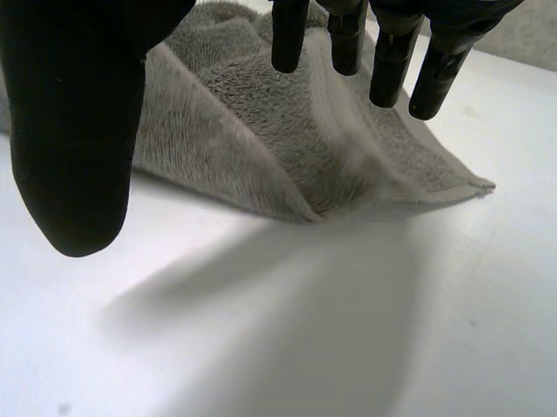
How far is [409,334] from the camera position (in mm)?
132

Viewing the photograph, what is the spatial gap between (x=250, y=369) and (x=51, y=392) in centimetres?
6.2

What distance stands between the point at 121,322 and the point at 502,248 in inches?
7.27

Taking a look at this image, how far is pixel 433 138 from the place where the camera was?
248 mm

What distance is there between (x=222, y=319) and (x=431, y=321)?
0.084 m

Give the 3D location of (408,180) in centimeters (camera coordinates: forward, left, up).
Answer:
(21.0, -8.2, 1.6)

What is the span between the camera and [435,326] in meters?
0.137

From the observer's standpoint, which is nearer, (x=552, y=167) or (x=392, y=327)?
(x=392, y=327)

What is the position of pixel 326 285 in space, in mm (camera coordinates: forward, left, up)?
(146, -22, -34)

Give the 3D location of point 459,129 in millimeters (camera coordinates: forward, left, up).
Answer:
(296, -160, 67)

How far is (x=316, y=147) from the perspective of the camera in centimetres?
21.3

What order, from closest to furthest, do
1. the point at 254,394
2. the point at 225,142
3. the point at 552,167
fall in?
the point at 254,394 → the point at 225,142 → the point at 552,167

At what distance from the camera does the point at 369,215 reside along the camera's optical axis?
18.6 centimetres

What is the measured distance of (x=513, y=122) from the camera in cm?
32.4

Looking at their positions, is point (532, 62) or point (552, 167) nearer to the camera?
point (552, 167)

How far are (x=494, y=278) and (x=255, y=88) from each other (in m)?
0.178

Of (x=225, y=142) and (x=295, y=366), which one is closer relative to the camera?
(x=295, y=366)

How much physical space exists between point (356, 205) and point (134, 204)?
11.7 cm

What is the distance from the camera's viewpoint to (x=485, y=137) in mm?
287

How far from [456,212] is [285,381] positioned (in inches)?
5.66

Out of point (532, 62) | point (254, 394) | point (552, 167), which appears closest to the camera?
point (254, 394)

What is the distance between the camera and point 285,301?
0.138 metres

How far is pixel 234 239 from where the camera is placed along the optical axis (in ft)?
0.525
